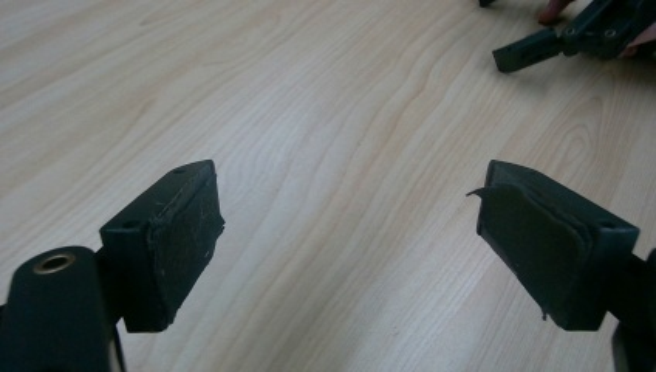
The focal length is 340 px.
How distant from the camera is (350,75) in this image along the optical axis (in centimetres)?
24.7

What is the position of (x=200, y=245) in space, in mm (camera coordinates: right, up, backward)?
(-34, -16, -88)

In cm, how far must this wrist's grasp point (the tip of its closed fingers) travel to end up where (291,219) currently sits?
8.7

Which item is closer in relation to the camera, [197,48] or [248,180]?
[248,180]

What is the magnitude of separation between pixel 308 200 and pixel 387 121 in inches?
3.20

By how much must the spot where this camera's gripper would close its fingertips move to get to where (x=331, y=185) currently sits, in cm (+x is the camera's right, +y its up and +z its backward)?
(-0.8, 0.3, -9.2)

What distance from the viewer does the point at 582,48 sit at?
22.8cm

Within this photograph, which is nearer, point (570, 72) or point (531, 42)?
point (531, 42)

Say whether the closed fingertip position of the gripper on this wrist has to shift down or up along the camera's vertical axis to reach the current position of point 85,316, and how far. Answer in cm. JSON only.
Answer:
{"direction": "down", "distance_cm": 1.9}

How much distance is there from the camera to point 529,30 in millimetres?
297

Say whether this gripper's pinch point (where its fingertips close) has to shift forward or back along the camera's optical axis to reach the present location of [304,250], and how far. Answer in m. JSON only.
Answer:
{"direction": "forward", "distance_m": 0.073}

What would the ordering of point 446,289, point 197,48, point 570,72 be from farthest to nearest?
1. point 570,72
2. point 197,48
3. point 446,289

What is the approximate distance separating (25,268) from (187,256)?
1.16 inches

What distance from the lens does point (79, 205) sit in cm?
18.2

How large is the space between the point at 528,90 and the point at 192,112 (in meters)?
0.250

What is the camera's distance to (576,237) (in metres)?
0.067

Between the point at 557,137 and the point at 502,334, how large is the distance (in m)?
0.152

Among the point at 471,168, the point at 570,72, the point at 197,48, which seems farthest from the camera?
the point at 570,72

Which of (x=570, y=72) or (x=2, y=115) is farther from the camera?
(x=570, y=72)

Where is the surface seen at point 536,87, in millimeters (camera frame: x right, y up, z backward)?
(164, 78, -264)

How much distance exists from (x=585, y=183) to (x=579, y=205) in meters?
0.194

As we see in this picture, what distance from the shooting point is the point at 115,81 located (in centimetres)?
22.2

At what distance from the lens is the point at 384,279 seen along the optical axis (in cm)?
18.2

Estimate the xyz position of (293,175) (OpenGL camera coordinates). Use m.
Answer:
(-0.021, 0.006, -0.204)

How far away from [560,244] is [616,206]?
8.06 inches

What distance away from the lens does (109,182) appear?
190mm

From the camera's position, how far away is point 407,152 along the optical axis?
0.221m
